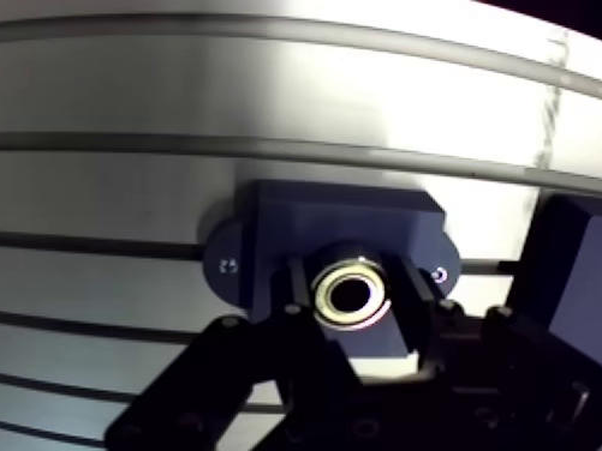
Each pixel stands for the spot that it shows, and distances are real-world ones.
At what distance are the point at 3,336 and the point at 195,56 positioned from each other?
188mm

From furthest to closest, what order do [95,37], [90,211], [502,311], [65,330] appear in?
[65,330] → [90,211] → [95,37] → [502,311]

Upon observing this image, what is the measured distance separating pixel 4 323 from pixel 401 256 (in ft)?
0.693

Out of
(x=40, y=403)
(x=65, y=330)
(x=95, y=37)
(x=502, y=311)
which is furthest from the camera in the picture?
(x=40, y=403)

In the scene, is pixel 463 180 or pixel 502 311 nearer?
pixel 502 311

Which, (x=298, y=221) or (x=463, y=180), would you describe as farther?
(x=463, y=180)

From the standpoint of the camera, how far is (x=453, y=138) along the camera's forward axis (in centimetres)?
19.1

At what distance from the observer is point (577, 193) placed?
0.692 feet

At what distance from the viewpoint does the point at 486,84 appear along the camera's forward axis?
0.182 m

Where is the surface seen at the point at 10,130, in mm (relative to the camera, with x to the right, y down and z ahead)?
(-127, -43, 171)

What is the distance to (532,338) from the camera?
119mm

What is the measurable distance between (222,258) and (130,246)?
4.8 cm

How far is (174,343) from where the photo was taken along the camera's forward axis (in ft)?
0.741

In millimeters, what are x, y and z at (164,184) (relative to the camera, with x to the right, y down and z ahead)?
(-58, -18, 189)

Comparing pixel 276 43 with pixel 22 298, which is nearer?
pixel 276 43

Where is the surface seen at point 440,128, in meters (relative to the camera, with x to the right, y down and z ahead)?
(0.060, -0.041, 0.188)

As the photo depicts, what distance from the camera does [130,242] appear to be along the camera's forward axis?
205mm

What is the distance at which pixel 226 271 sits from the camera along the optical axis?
19.7 centimetres

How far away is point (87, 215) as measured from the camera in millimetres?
191

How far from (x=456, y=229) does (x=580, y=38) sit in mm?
113

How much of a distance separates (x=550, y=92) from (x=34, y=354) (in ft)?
0.988

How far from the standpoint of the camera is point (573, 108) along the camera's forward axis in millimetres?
189

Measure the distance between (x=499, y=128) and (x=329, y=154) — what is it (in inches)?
3.08
